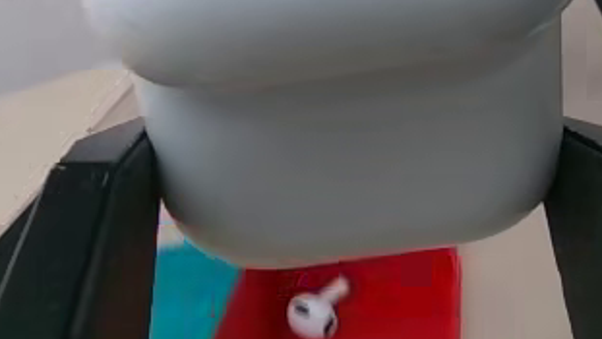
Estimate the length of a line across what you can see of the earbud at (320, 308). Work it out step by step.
Actual size ≈ 1.6 cm
Opposite edges: (314, 294), (332, 336)
Size in pixels = √((332 − 314)² + (336 − 294)²) = 46 px
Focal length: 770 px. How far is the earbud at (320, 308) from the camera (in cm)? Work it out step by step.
Depth = focal length × actual size ÷ size in pixels = 770 × 1.6 ÷ 46 = 26.8 cm
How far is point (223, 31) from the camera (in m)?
0.073
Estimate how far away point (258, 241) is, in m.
0.092
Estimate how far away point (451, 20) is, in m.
0.072
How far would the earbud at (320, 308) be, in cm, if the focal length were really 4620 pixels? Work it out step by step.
Depth = focal length × actual size ÷ size in pixels = 4620 × 1.6 ÷ 46 = 160.7 cm
